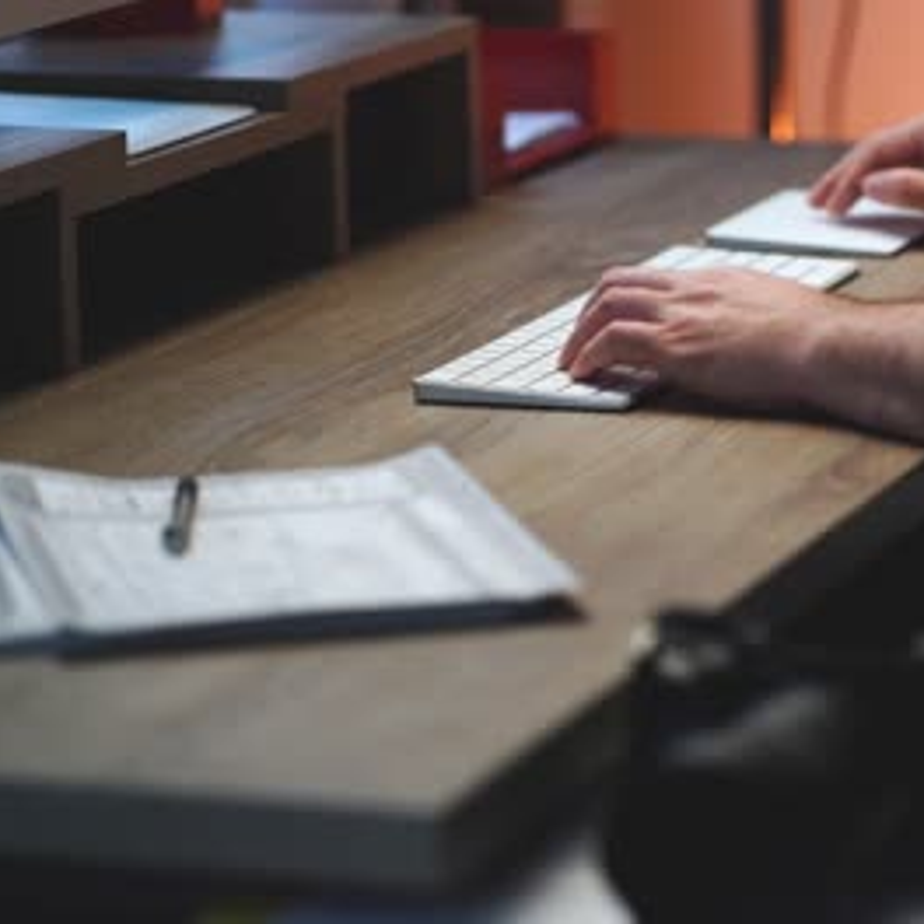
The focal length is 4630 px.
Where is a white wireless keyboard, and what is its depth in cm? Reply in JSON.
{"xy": [551, 330], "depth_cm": 260.6}
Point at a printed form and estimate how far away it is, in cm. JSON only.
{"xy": [239, 547], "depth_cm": 216.7}
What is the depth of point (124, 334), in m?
2.663
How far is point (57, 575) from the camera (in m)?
2.125
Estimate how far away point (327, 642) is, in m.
2.091
